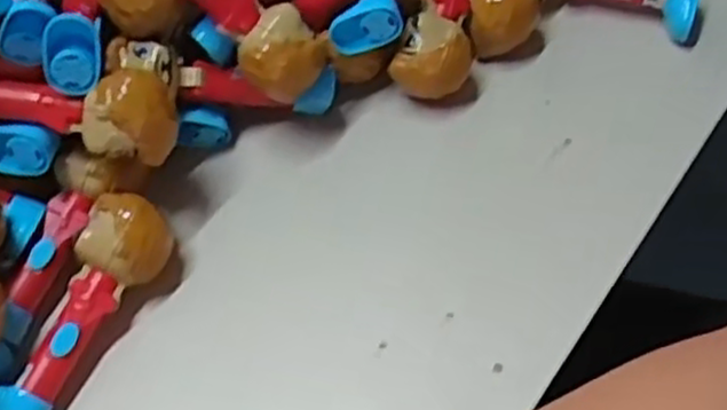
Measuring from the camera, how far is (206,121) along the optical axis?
46.9 centimetres

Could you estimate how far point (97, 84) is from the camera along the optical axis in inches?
16.01

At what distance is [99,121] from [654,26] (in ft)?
1.08

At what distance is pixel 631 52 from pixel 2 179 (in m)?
0.36

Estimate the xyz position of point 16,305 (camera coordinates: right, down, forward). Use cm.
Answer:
(-16.8, 4.8, 41.2)

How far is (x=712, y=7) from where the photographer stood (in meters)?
0.53

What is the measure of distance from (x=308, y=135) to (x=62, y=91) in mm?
144

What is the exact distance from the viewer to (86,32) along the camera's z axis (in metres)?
0.40

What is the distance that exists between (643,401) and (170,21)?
11.52 inches

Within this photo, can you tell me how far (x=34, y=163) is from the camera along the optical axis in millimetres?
423

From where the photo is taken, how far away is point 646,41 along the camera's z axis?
20.60 inches

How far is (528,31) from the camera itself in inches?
20.12

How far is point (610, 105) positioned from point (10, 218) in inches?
13.51

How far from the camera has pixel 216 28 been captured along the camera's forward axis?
44.4 cm

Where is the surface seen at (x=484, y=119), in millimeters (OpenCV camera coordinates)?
(72, -50, 511)

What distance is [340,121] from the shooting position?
1.634 feet

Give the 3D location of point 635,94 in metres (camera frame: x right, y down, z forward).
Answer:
(0.163, -0.066, 0.520)
